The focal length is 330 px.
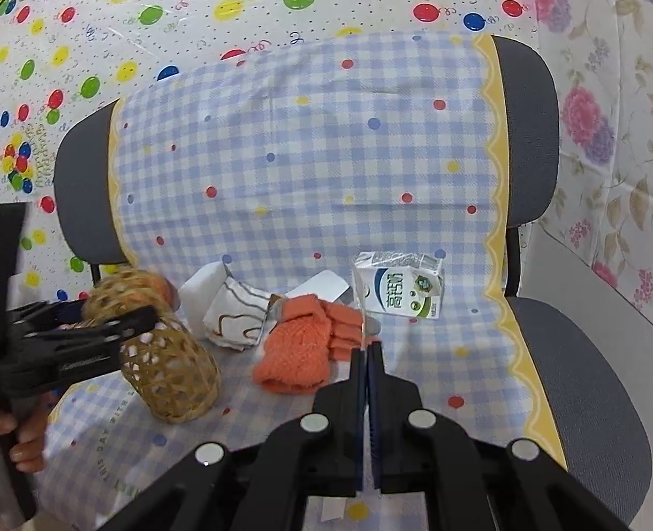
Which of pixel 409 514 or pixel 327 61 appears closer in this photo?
pixel 409 514

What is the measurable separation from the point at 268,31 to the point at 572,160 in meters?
0.600

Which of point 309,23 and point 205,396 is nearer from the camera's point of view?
point 205,396

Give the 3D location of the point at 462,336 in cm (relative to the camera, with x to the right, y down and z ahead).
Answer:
(15.1, 8.0, 34.0)

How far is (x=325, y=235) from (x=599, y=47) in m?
0.563

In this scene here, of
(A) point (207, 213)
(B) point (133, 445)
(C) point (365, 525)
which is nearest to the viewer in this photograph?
(C) point (365, 525)

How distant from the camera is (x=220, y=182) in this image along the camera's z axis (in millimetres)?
406

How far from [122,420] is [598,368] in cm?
50.8

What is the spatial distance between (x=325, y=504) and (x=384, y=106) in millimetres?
410

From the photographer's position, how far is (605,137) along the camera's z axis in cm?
37.4

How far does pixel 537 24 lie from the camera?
1.410 ft

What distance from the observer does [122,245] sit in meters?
0.478

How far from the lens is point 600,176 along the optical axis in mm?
410

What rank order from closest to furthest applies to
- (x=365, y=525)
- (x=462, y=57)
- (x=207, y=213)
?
(x=365, y=525), (x=462, y=57), (x=207, y=213)

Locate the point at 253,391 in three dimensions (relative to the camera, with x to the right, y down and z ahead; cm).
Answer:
(-7.4, 12.2, 30.3)

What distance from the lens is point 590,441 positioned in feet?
0.589

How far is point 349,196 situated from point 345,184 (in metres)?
0.015

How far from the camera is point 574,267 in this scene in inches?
20.74

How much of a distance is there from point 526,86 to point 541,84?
0.080ft

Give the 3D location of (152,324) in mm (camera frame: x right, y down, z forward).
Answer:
(-130, 42, 218)

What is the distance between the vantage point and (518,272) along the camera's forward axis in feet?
1.342

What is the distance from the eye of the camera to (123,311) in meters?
0.213

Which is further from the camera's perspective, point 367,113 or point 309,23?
point 309,23
